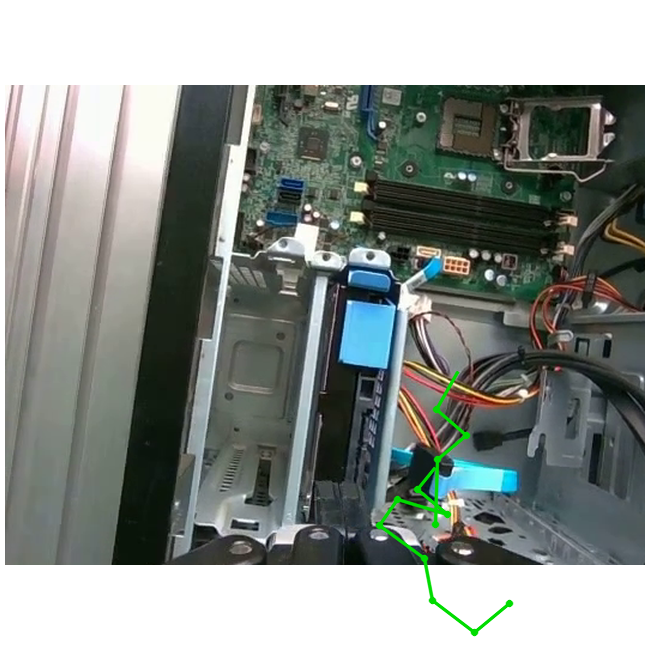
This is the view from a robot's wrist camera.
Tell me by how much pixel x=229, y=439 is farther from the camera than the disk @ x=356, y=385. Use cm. Pixel x=229, y=439 is farther by 14.2cm.
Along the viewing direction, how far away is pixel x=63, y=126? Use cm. I'd estimate 33.9cm.
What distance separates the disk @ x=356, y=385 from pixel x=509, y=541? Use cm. About 15.5cm.
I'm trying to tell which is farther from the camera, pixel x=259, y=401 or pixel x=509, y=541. Pixel x=259, y=401, I'd say.
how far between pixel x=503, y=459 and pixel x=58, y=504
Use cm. My estimate is 32.9cm.
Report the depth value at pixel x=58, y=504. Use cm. It's roughly 33.6cm from the lens.
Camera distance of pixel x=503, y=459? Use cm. Estimated at 35.9cm.
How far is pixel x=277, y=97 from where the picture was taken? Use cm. Approximately 33.2cm.
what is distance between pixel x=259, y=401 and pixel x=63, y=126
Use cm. It's about 24.9cm.
